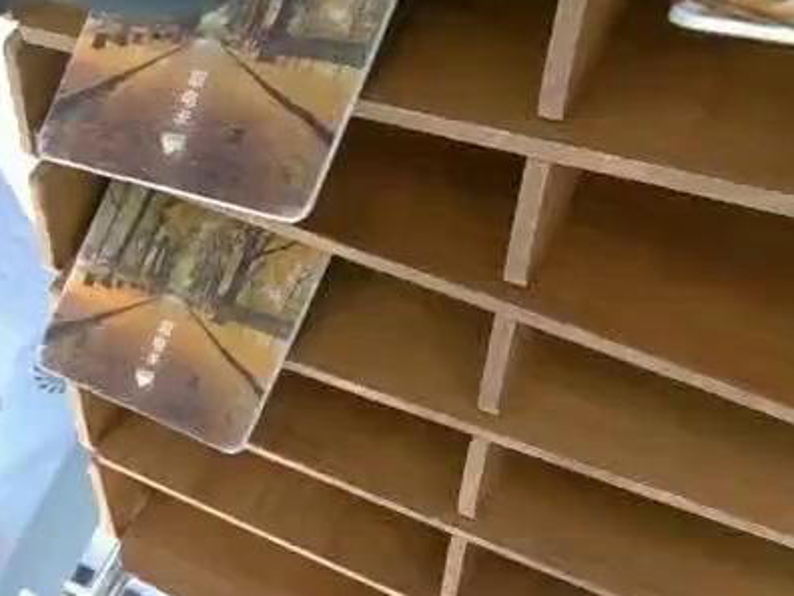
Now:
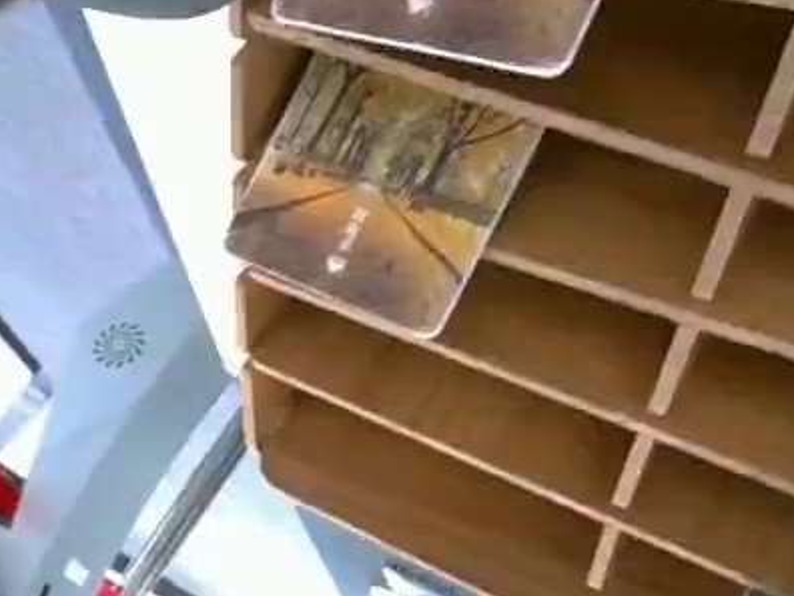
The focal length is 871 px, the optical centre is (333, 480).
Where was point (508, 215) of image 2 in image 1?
[304, 330]
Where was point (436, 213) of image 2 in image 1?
[237, 326]
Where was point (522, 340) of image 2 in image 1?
[339, 442]
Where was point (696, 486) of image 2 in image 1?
[515, 583]
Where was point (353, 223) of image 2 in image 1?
[160, 336]
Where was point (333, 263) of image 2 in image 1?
[142, 377]
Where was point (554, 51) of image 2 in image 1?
[295, 197]
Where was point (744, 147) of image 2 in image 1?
[501, 278]
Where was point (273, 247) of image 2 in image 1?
[84, 360]
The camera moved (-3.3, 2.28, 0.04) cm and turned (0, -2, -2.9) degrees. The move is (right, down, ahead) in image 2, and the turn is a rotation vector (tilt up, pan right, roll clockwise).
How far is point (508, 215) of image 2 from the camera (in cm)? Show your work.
Match in image 1: (304, 330)
Lens distortion: small
Without the rotation = (304, 330) rotated by (0, 2, 2.9) degrees = (342, 330)
Shift in x = 342 - 508 = -166 px
Pixels from centre = 342 - 333 = 9 px
Depth = (focal length · move right - pixels from centre · move ahead) / shift = (871 · (-3.3) - 9 · 0.04) / (-166) = (-2874.3 - 0.36) / (-166) = -2874.66 / (-166) = 17.3 cm
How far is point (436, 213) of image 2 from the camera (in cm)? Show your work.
Match in image 1: (237, 326)
Lens distortion: small
Without the rotation = (237, 326) rotated by (0, 2, 2.9) degrees = (276, 323)
Shift in x = 276 - 436 = -160 px
Pixels from centre = 276 - 333 = -57 px
Depth = (focal length · move right - pixels from centre · move ahead) / shift = (871 · (-3.3) - (-57) · 0.04) / (-160) = (-2874.3 - (-2.28)) / (-160) = -2872.02 / (-160) = 18.0 cm
